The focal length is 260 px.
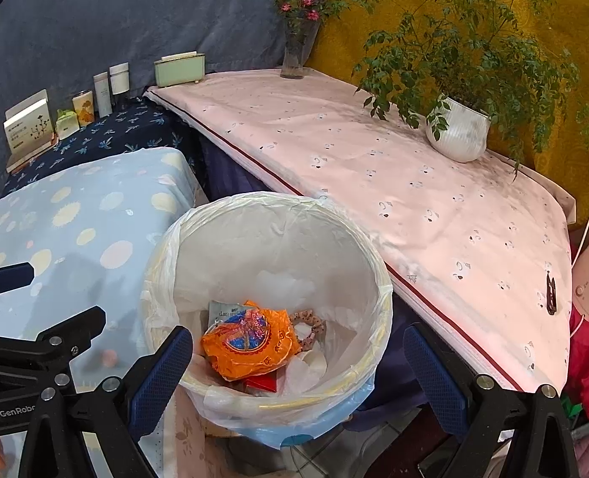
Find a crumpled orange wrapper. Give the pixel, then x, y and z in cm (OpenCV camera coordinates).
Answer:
(251, 343), at (-5.5, 13.0, 30.4)

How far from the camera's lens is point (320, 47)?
0.912 meters

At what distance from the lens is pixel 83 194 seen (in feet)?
1.120

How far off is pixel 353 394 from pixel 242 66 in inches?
48.57

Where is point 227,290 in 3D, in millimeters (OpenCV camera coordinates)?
(-101, 75, 375)

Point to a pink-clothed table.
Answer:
(382, 162)

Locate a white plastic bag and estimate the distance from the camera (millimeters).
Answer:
(179, 246), 264 millimeters

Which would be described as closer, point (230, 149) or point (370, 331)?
point (370, 331)

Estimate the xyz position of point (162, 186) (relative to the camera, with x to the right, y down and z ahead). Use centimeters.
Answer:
(-20.5, -8.4, 36.6)

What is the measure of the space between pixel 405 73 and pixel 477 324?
505 mm

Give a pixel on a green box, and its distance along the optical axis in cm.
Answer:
[180, 71], 71.7 cm

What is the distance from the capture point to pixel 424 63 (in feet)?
1.451

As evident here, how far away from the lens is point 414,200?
0.341 meters

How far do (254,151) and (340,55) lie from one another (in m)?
0.831

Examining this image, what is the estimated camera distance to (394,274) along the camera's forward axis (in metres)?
0.259

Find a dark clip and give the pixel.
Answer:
(551,295)

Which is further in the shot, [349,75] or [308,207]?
[349,75]

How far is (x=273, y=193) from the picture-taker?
0.319 metres

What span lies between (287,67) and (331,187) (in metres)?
0.887

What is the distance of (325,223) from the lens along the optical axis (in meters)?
0.313

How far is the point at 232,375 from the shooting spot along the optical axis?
27.1 centimetres

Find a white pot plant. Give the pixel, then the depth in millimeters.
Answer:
[460, 134], 446 millimeters

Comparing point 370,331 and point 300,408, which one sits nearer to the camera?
point 300,408
